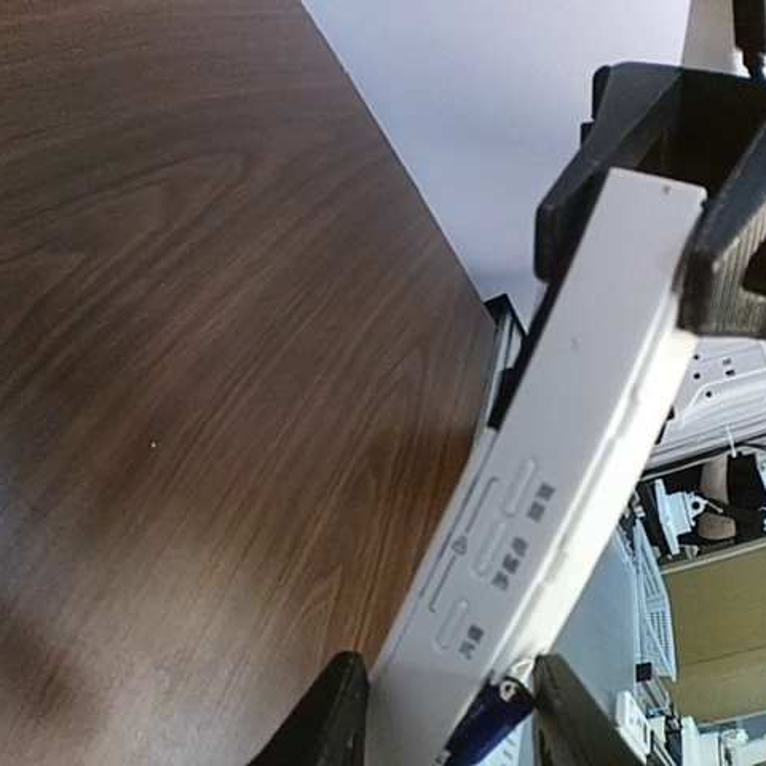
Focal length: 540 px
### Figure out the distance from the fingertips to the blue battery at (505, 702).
The fingertips are 0.6 in from the blue battery at (505, 702).

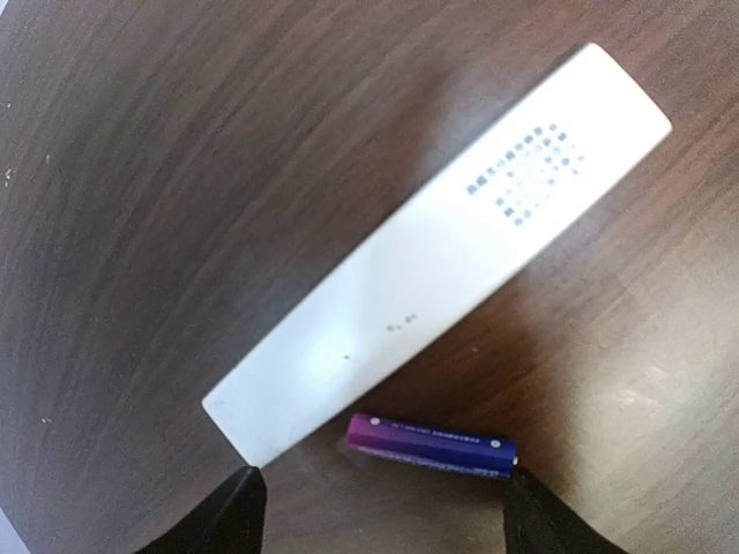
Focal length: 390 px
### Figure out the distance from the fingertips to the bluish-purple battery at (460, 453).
The fingertips are 0.9 in from the bluish-purple battery at (460, 453).

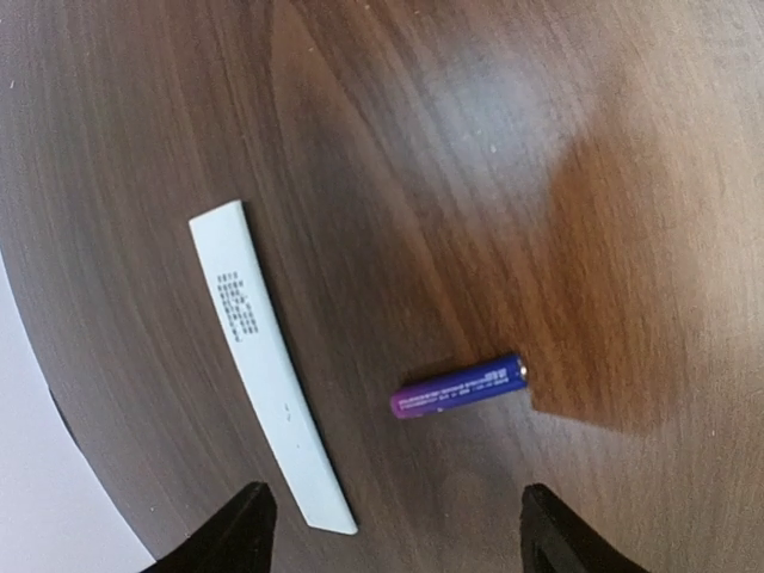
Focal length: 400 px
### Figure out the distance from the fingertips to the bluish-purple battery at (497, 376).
The fingertips are 1.7 in from the bluish-purple battery at (497, 376).

